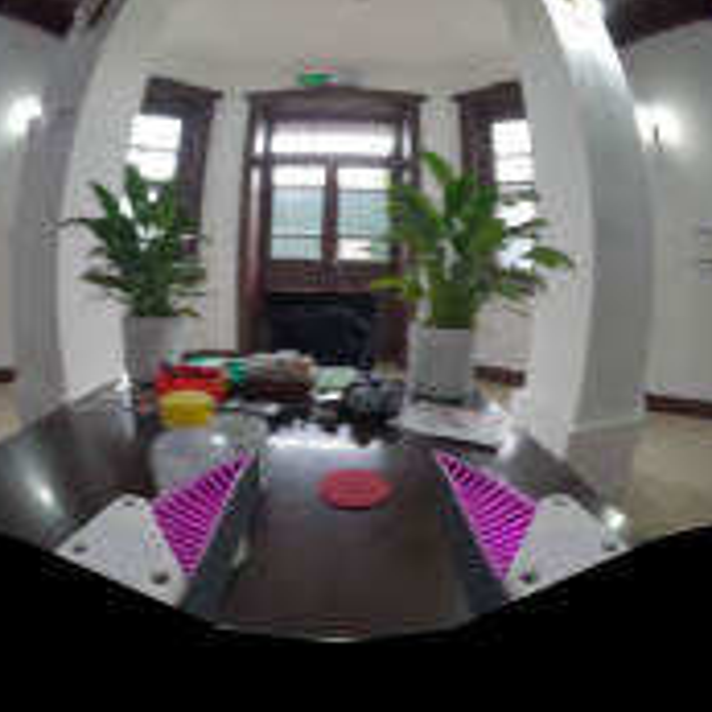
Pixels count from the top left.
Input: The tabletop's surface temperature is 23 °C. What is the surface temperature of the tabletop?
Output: 23 °C
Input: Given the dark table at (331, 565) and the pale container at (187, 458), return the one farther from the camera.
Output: The dark table.
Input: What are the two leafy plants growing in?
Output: White pots
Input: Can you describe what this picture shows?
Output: A gripper with two magenta-ribbed fingers reaches over a dark, shiny table holding a red disc, a yellow-topped container and assorted clutter, with potted plants, white pillars and a dark-framed glazed door beyond.
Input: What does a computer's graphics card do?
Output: It produces the images that a computer shows on its screen.
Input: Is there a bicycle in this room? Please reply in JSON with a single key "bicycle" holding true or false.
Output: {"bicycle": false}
